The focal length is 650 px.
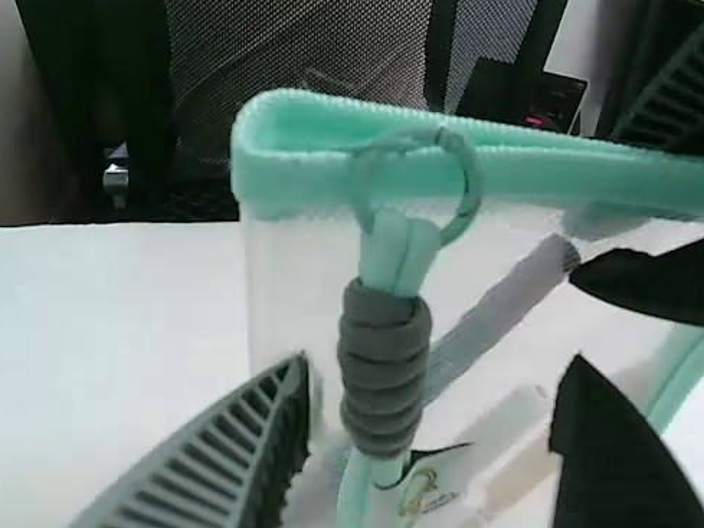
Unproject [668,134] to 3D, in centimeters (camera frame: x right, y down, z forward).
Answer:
(6.6, -2.7, 13.6)

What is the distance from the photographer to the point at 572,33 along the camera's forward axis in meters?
2.197

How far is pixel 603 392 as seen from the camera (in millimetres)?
117

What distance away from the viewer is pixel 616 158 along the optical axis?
13.1 centimetres

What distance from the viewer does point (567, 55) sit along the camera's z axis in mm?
2235

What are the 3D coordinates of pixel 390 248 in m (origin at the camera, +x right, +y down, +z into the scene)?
(0.007, -0.003, 0.122)

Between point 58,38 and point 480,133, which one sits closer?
point 480,133

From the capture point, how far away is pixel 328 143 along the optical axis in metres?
0.135

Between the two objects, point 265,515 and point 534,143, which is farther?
point 534,143

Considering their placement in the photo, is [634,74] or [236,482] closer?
[236,482]

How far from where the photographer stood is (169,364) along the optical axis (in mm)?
367

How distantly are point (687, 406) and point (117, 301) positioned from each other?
340 mm

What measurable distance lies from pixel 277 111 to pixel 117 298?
12.51 inches

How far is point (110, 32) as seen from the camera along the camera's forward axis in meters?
0.618

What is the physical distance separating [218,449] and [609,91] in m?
2.375

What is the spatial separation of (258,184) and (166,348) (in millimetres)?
280

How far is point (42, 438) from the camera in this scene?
321mm

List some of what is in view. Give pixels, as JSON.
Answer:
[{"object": "black mesh chair", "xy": [321, 23]}, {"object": "grey pen", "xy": [500, 311]}, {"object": "pouch", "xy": [321, 268]}, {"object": "mint zipper band", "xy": [565, 169]}]
